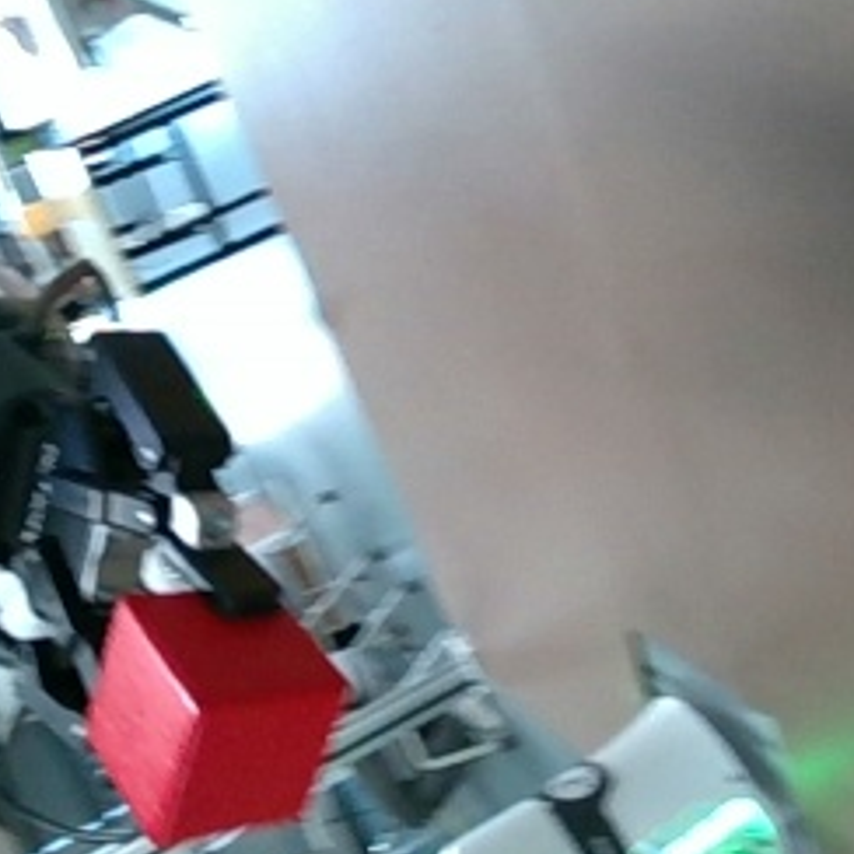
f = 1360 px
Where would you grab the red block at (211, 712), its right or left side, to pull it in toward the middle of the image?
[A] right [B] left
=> [A]
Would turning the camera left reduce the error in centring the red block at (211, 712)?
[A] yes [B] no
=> [A]
